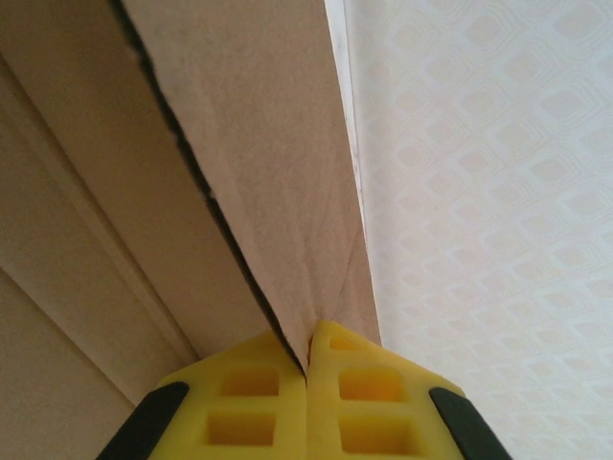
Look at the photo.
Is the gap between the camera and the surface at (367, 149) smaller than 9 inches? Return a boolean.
False
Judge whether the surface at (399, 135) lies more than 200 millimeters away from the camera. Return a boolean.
True
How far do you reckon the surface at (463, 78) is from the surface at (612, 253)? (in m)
~0.229 meters
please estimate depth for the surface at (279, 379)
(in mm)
~68 millimeters
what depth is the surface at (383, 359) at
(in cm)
~7.3 centimeters
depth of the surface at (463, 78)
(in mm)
~363 millimeters
